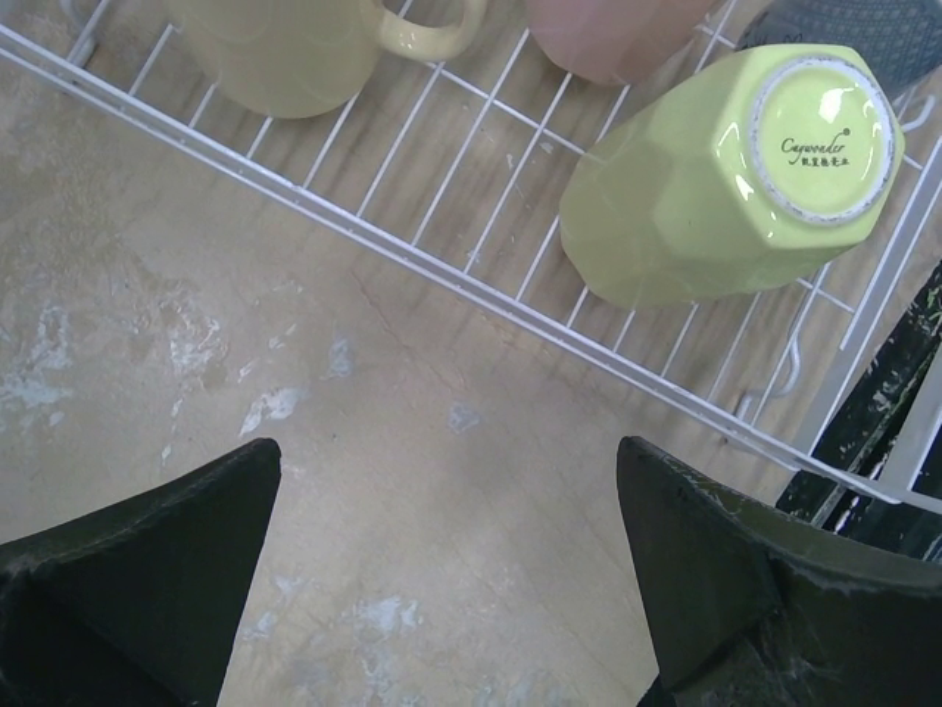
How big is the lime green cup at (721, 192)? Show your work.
Real size: about 13.4 cm
Edge pixels: (582, 276), (882, 96)
Size in the image = sqrt((882 - 582)^2 + (276 - 96)^2) = 350 px
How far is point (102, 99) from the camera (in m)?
0.271
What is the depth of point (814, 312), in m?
0.335
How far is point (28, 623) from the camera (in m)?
0.065
